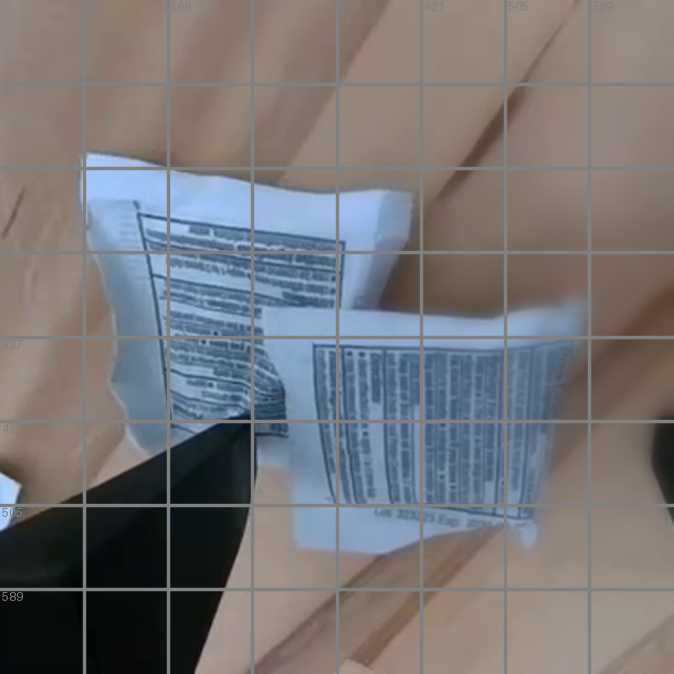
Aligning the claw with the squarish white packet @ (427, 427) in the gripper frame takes one centimetre left and one centimetre up.
